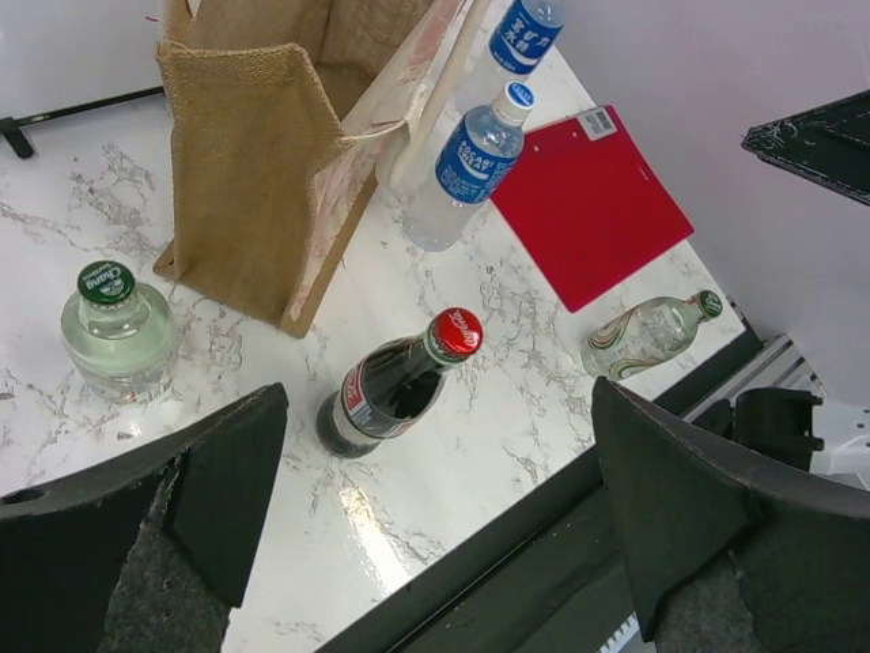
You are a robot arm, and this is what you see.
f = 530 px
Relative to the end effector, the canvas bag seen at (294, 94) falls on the left.
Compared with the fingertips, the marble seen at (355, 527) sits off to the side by 2.9 in left.
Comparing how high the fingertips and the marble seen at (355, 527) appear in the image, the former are higher.
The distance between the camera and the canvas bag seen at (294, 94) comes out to 12.0 in.
